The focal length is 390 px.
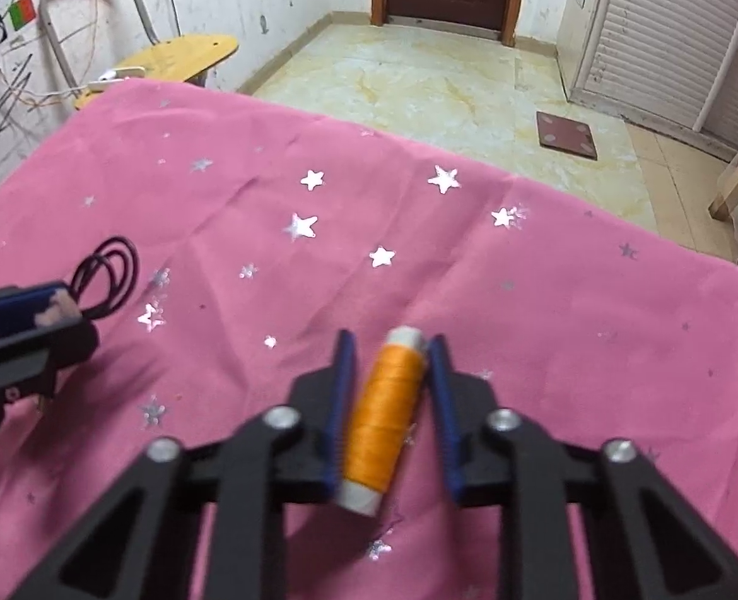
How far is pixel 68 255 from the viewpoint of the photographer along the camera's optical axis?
156 mm

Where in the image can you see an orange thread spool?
(383, 418)

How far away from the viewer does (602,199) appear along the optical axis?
1.193m

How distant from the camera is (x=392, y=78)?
1.618 meters

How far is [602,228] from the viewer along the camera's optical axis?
155 millimetres

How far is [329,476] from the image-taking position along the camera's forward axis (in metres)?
0.074

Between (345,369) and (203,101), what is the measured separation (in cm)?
21.0

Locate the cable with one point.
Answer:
(111, 274)

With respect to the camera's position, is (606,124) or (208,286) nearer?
(208,286)

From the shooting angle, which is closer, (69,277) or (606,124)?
(69,277)

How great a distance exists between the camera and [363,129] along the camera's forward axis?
190 mm

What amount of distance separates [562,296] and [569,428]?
52 millimetres

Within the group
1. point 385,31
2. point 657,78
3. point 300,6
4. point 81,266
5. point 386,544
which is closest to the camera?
point 386,544

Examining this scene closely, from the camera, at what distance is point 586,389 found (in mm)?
121

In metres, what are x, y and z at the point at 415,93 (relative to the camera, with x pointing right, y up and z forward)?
(0.203, 0.910, 1.542)

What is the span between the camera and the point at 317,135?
190 mm

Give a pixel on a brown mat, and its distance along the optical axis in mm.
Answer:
[565,135], 1378 mm

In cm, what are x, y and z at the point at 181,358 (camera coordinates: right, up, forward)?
(-6.9, -2.3, 13.0)

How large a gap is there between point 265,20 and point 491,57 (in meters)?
1.223

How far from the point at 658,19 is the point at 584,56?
43.3 cm
